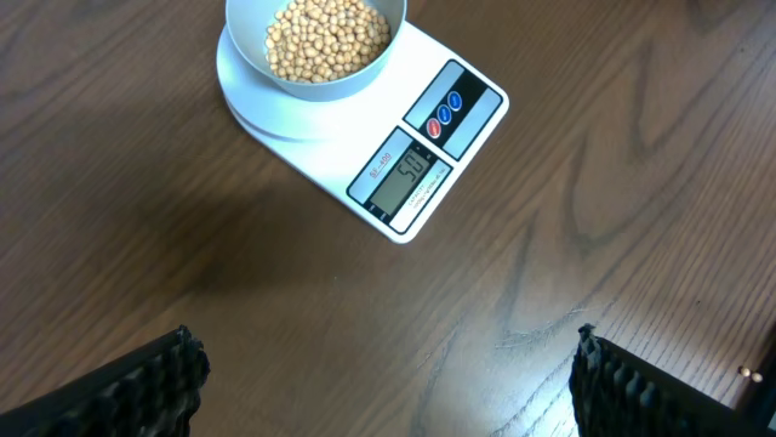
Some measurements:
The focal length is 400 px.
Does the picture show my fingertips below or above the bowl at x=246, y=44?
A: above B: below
B: below
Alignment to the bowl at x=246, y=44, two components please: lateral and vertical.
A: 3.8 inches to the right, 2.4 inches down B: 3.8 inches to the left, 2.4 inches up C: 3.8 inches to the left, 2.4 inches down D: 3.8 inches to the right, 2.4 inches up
B: 3.8 inches to the left, 2.4 inches up
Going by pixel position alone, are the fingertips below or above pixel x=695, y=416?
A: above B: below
A: above
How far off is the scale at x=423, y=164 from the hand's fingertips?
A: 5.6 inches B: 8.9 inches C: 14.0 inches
B: 8.9 inches
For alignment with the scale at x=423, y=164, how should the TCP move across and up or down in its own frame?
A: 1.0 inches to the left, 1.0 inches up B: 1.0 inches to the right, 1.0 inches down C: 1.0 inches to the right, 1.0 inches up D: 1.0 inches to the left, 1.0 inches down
B: 1.0 inches to the right, 1.0 inches down
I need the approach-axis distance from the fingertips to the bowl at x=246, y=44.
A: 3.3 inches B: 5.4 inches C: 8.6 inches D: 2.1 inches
C: 8.6 inches
